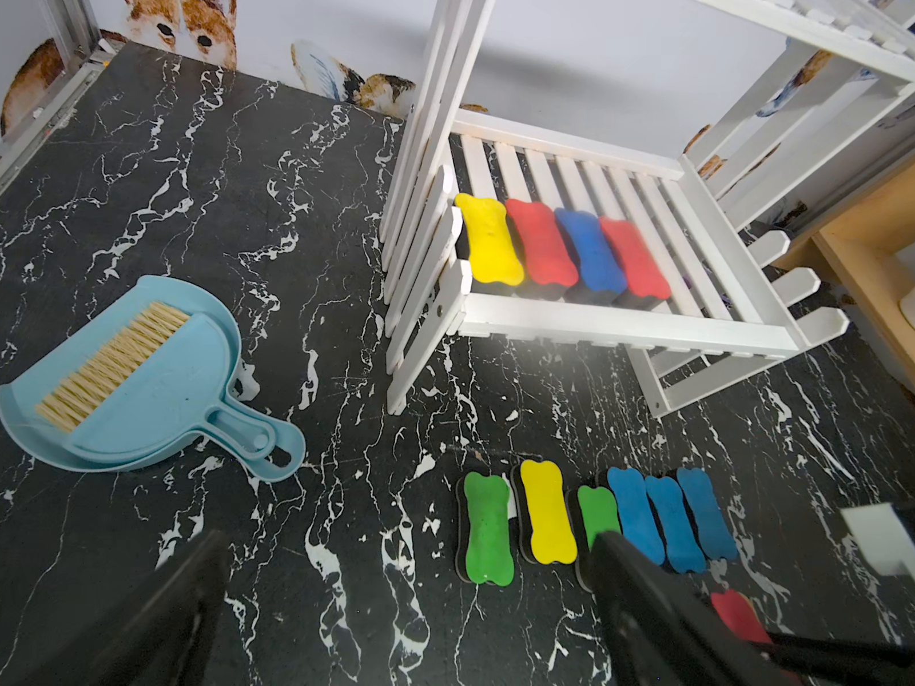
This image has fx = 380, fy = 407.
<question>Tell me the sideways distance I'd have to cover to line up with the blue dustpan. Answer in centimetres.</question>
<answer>For the blue dustpan: 16.8 cm to the left.</answer>
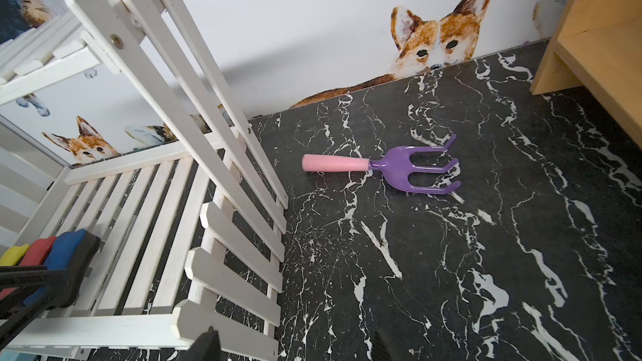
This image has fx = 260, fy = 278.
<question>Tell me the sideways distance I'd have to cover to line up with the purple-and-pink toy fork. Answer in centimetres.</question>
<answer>For the purple-and-pink toy fork: 13.4 cm to the right.</answer>
